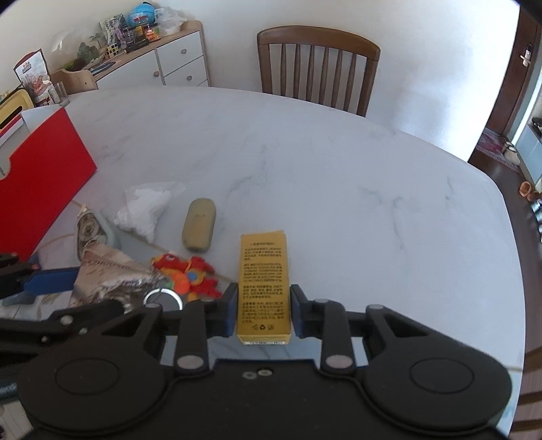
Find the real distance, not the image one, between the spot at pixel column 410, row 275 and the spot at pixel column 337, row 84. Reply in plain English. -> Looks like 88.9 cm.
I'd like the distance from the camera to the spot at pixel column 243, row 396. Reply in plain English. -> Around 4.6 cm.
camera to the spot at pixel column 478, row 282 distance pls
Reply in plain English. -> 17.4 cm from the camera.
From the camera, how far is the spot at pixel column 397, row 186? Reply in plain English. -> The camera is 24.3 cm from the spot at pixel column 397, row 186.
